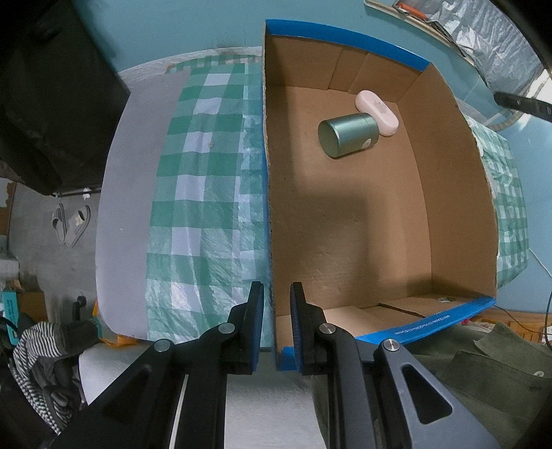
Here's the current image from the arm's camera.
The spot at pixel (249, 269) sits 21.2 cm from the camera.
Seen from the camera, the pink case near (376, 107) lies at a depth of 22.5 cm.
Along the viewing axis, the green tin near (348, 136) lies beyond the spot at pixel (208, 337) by 12.8 cm.
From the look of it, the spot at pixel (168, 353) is 6.1 cm from the camera.
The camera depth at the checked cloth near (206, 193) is 22.1 cm.
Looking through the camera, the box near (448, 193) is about 19.1 cm away.
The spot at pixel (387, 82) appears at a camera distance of 21.6 cm.
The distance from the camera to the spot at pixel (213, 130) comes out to 23.3 cm.
